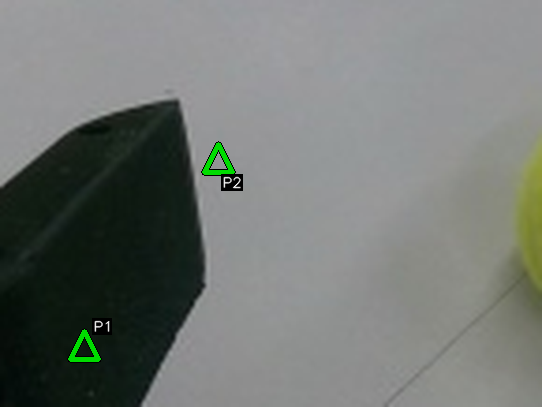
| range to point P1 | 8.1 centimeters |
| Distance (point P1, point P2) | 17.4 centimeters |
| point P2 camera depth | 25.3 centimeters |
